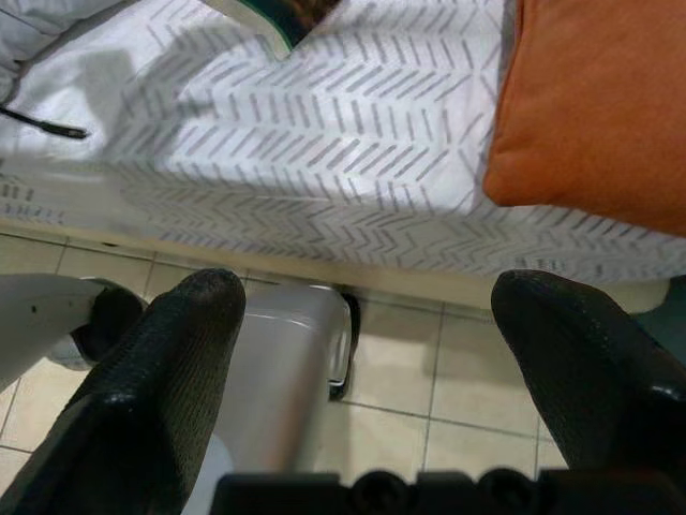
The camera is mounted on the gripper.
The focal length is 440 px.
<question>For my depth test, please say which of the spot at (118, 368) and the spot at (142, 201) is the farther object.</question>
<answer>The spot at (142, 201)</answer>
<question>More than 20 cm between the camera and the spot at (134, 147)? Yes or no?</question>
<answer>Yes</answer>
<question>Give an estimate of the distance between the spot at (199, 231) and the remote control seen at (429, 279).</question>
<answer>No remote control visible</answer>
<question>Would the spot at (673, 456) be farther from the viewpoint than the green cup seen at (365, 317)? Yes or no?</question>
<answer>Not in this picture</answer>
